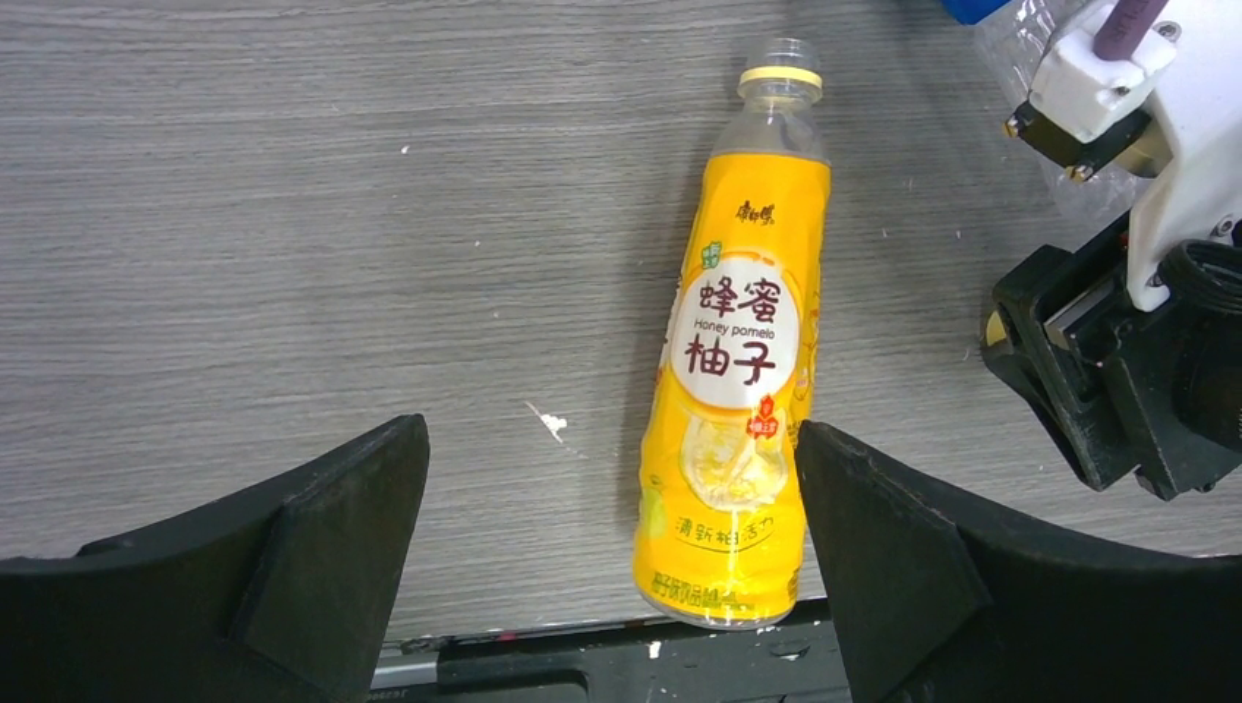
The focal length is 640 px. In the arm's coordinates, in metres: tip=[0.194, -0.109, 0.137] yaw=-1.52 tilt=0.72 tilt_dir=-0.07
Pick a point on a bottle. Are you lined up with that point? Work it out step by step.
Bottle: at (722, 520)
Going straight down, the gripper lands at: (579, 349)
Error right in the picture ~ 0.047 m
Error up in the picture ~ -0.052 m
Picture right, in the arm's axes = (cos(yaw), sin(yaw)) = (cos(-1.52), sin(-1.52)) = (0.051, -0.999)
Picture up, in the arm's axes = (-sin(yaw), cos(yaw)) = (0.999, 0.051)
Move = error right * picture right + error up * picture up = 0.047 * (0.051, -0.999) + (-0.052) * (0.999, 0.051) = (-0.050, -0.050) m
Target = tip + move = (0.194, -0.109) + (-0.050, -0.050) = (0.144, -0.159) m
Distance to move = sqrt((-0.050)**2 + (-0.050)**2) = 0.071 m
Lined up (within 0.02 m)? 0.071 >= 0.02, so no
